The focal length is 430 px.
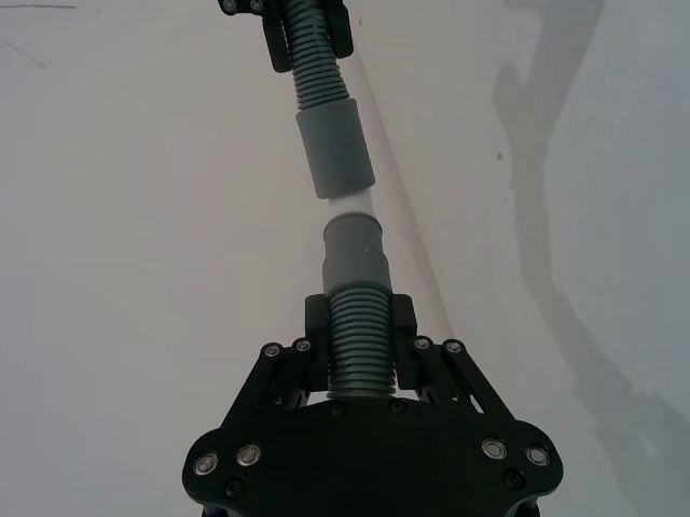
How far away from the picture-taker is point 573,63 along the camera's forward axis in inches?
8.18

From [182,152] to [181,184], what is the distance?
4.0 centimetres

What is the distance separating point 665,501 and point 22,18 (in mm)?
714

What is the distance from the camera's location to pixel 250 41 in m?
0.524

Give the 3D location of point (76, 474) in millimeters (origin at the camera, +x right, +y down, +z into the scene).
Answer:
(-248, 198, 388)

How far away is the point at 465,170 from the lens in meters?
0.300

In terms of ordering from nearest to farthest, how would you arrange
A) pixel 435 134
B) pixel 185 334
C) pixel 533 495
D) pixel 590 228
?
1. pixel 533 495
2. pixel 590 228
3. pixel 435 134
4. pixel 185 334

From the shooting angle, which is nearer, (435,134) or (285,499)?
(285,499)

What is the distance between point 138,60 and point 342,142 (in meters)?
0.454

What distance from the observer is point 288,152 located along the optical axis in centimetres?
49.7

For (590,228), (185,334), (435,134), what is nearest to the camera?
(590,228)

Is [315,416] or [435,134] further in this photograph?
[435,134]

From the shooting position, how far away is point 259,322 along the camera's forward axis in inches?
17.14

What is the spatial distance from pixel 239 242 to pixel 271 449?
375mm

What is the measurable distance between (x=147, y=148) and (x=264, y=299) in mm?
216

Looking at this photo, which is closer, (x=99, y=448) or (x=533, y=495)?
(x=533, y=495)

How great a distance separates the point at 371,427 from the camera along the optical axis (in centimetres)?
10.0

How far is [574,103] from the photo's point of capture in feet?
0.688

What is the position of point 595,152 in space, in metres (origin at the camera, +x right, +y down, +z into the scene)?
(0.121, -0.052, 0.202)

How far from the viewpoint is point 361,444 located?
0.096 m

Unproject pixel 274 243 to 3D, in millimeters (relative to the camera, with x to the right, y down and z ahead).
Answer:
(-76, -18, 462)

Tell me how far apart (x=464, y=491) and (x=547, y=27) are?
9.07 inches

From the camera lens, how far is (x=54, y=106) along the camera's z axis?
472 millimetres
